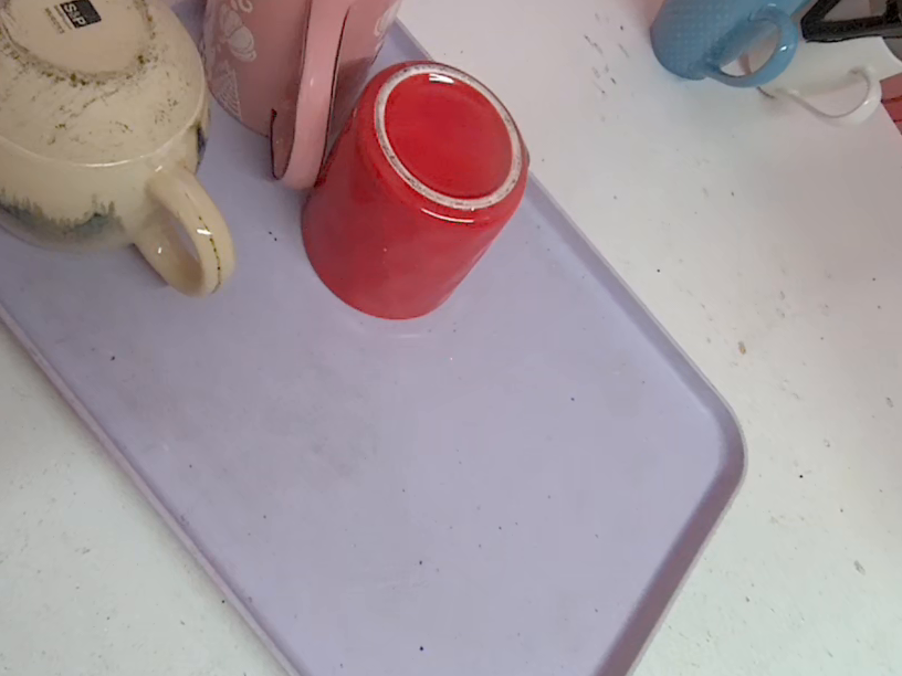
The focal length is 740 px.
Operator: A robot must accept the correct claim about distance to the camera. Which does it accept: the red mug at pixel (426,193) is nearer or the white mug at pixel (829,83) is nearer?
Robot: the red mug is nearer
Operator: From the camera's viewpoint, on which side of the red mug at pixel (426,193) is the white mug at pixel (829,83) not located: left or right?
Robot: left
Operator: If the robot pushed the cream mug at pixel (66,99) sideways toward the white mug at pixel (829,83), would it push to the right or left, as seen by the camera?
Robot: right
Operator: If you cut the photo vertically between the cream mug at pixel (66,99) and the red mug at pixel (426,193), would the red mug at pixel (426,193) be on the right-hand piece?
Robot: yes
